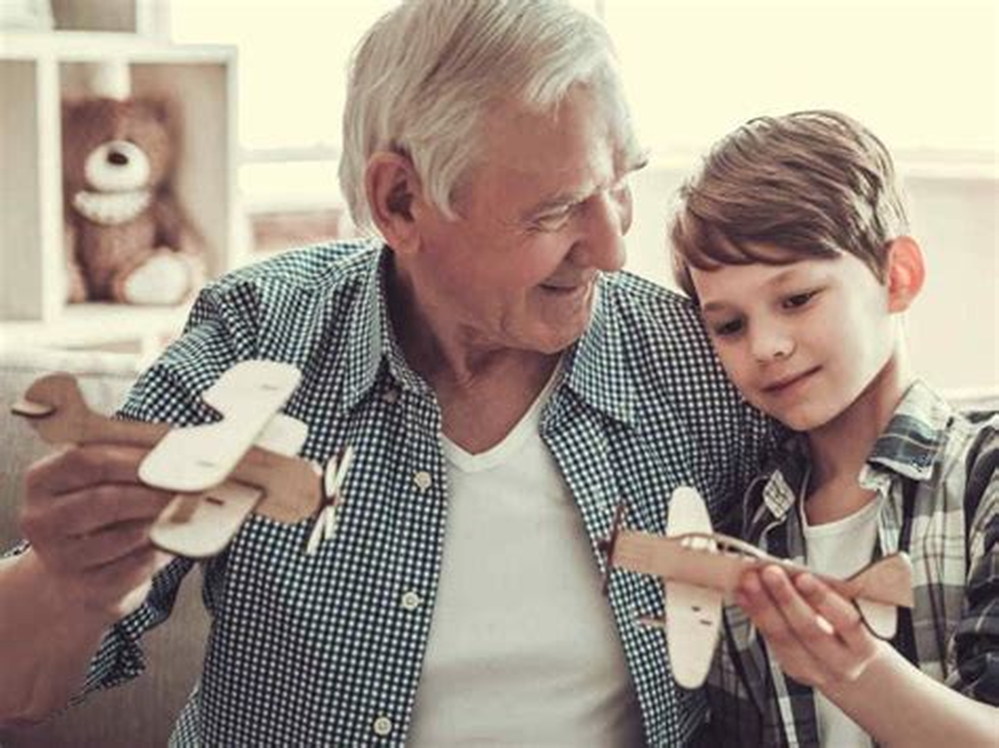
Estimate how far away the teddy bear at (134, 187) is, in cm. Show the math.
Edges: (130, 95), (140, 305)
Actual size: about 27.8 cm
Size in pixels = sqrt((140 - 130)^2 + (305 - 95)^2) = 210 px
Focal length: about 2340 px
Distance from the camera = focal length * actual size / size in pixels = 2340 * 27.8 / 210 = 309.8 cm
